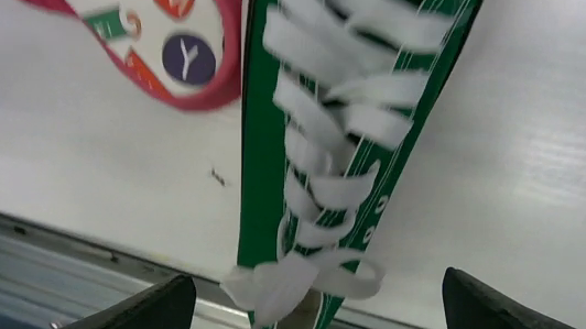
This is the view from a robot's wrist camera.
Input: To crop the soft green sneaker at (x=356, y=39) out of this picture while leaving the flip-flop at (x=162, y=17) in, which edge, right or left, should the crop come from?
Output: right
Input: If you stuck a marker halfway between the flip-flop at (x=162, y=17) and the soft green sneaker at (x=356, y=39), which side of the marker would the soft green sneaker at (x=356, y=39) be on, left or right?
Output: right
